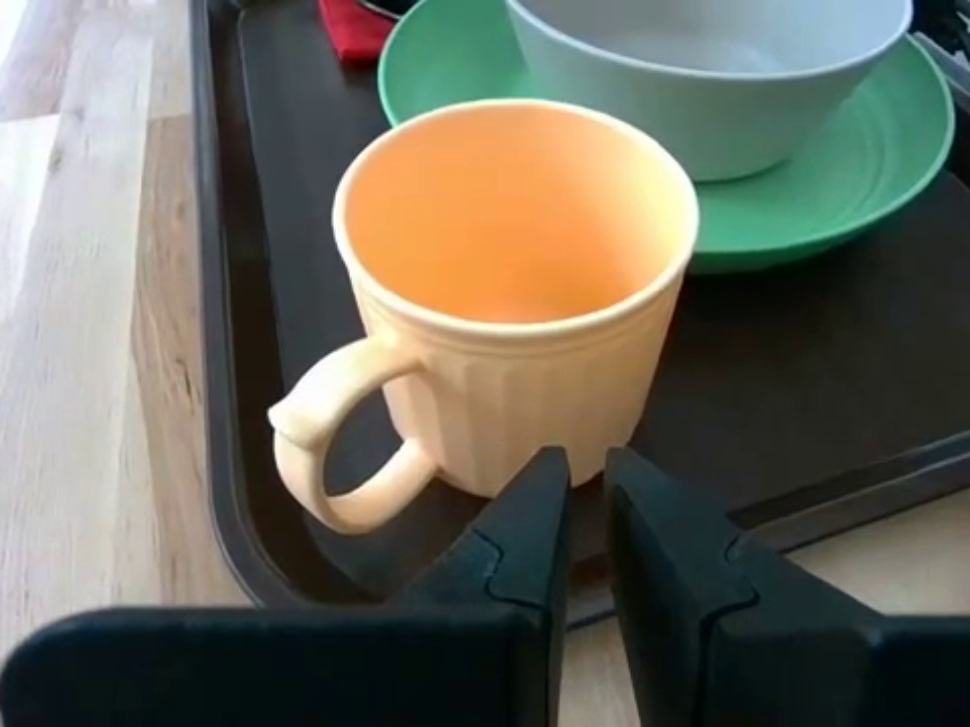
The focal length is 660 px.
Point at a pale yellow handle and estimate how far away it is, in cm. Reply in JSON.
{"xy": [356, 370], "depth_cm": 14.1}
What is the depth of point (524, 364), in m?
0.14
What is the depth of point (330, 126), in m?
0.34
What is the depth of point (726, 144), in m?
0.27
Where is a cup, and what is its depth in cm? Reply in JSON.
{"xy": [518, 219], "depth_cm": 20.3}
